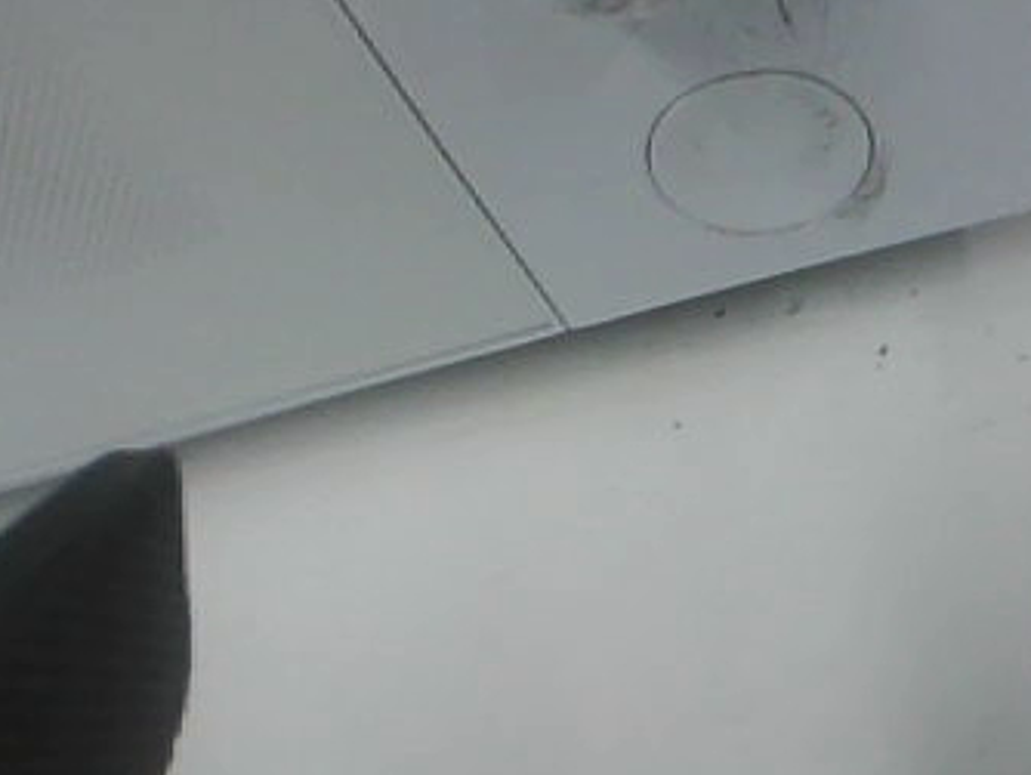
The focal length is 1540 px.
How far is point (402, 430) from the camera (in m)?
0.299
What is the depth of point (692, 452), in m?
0.267
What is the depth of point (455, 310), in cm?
27.0
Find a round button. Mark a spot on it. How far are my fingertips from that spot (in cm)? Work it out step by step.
Where the fingertips would meet: pixel (628, 561), depth ~ 12.0 cm
Round button: pixel (767, 149), depth ~ 24.1 cm
Forward = object depth - fingertip depth = 24.1 - 12.0 = 12.1 cm
Right of the fingertips ~ 2.2 cm
Down from the fingertips ~ -3.3 cm
Straight-line distance = sqrt(forward**2 + right**2 + down**2) = sqrt(12.1**2 + 2.2**2 + (-3.3)**2) = 12.7 cm
